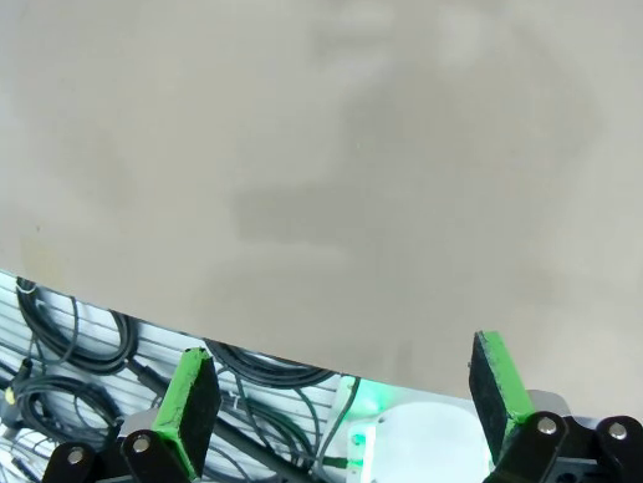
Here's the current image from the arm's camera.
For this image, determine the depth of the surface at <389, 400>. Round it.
approximately 19 inches
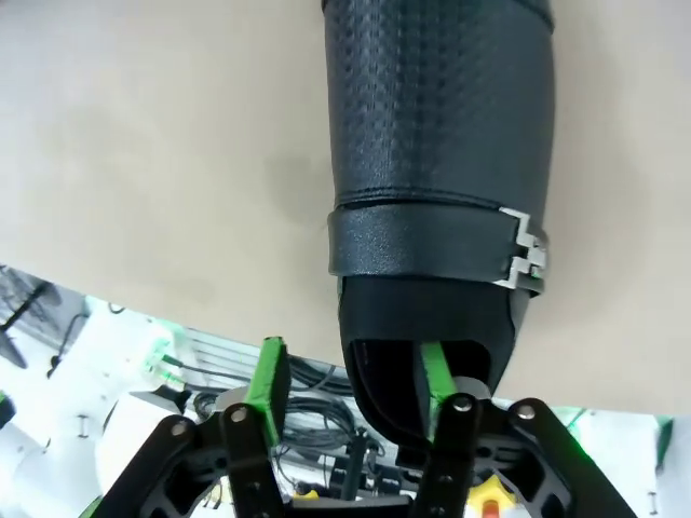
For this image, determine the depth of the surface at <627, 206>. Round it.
approximately 7 inches
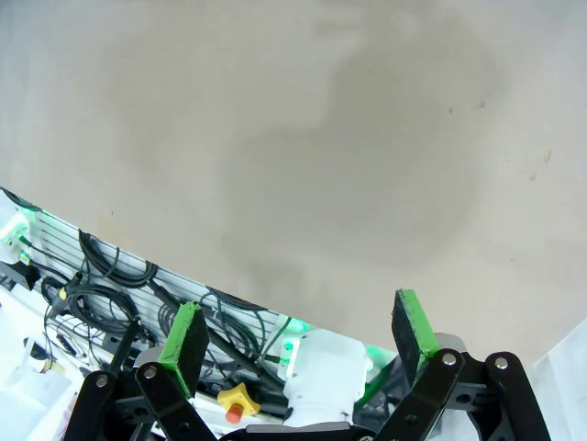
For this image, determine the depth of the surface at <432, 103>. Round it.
approximately 9 inches
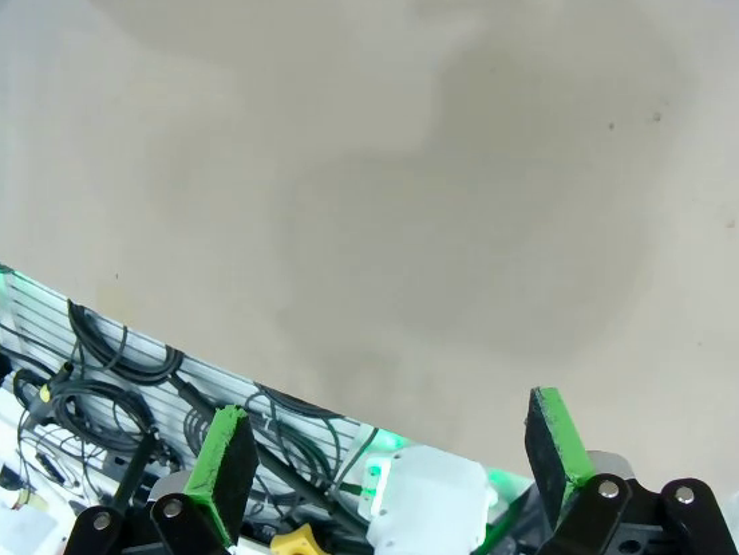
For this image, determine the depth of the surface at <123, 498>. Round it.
approximately 22 inches
